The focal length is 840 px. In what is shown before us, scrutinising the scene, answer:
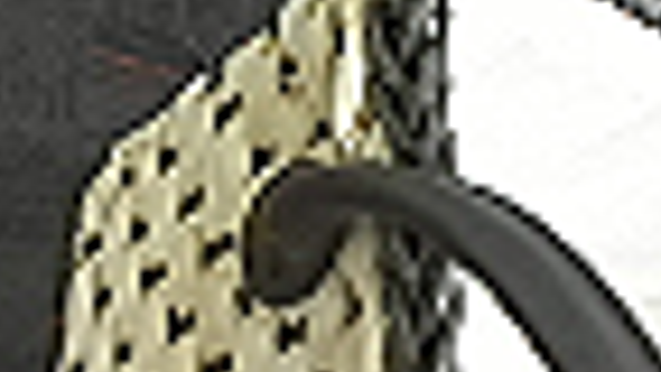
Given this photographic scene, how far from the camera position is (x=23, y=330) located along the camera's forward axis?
91.2cm

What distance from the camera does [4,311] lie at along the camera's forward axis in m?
0.908

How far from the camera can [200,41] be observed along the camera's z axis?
113.7cm

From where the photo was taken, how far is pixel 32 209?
3.127 feet

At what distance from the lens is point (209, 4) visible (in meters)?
1.161

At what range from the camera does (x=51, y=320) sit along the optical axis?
3.047 feet

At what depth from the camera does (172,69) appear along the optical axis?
43.36 inches
